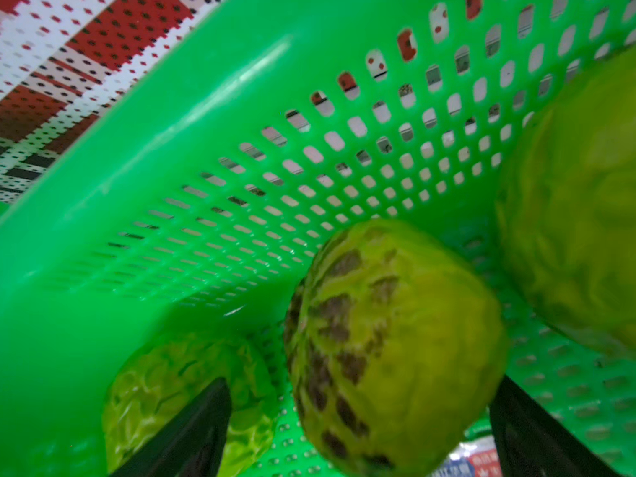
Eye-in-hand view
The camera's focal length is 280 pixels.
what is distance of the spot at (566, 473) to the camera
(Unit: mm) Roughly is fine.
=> 58 millimeters.
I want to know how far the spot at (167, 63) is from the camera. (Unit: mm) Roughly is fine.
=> 67 millimeters.
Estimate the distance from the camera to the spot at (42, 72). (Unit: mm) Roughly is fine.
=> 178 millimeters.
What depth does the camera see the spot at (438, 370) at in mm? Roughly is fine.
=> 59 millimeters.
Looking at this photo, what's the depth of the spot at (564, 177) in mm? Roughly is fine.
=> 54 millimeters.
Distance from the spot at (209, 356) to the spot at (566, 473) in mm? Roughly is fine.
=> 121 millimeters.
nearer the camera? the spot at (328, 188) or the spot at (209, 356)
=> The spot at (328, 188).
